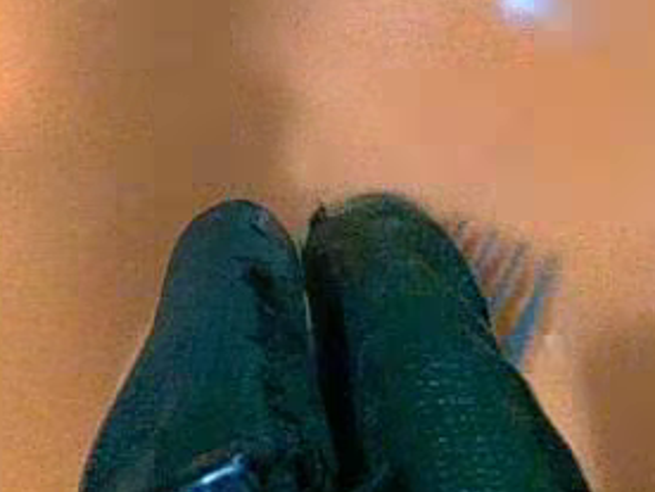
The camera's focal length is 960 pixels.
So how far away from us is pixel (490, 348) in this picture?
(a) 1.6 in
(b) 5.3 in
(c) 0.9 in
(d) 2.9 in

(d) 2.9 in

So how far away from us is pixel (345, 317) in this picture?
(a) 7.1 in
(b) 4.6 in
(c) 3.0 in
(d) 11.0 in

(c) 3.0 in

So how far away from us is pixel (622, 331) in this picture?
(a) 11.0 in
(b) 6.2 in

(b) 6.2 in

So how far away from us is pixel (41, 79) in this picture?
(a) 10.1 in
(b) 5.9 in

(b) 5.9 in

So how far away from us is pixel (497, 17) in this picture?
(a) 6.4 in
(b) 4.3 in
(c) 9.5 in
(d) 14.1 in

(a) 6.4 in

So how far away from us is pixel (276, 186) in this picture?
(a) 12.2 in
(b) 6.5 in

(b) 6.5 in

